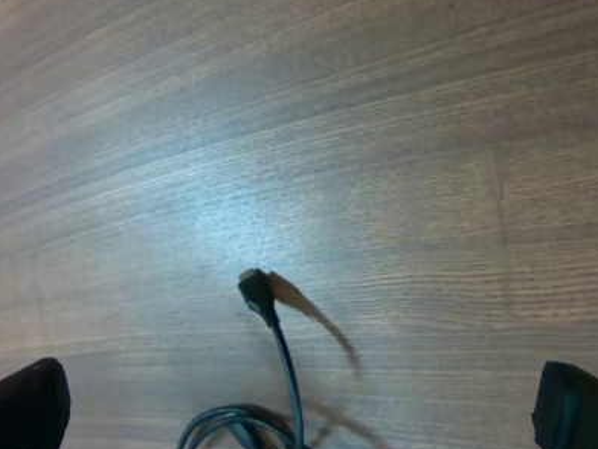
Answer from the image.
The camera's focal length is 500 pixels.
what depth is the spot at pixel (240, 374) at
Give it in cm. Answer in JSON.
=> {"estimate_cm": 37.8}
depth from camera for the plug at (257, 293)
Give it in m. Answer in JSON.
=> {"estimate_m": 0.359}
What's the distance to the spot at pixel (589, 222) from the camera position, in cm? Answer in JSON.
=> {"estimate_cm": 25.8}
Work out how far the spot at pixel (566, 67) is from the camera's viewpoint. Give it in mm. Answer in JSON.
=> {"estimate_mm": 260}
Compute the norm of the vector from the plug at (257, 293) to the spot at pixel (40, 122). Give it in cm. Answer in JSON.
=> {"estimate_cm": 30.0}
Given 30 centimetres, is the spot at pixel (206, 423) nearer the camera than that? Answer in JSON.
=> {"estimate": false}
